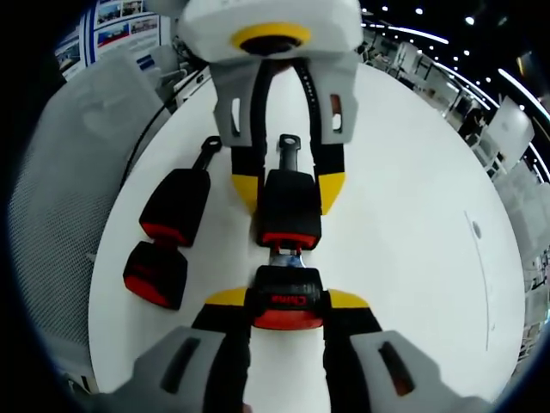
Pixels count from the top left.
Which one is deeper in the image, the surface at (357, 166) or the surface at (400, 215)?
surface at (357, 166)
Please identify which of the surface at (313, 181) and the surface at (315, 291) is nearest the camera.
surface at (315, 291)
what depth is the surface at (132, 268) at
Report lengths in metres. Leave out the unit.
0.101
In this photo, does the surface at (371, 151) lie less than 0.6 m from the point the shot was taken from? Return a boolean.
True
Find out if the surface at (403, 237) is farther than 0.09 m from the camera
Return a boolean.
True
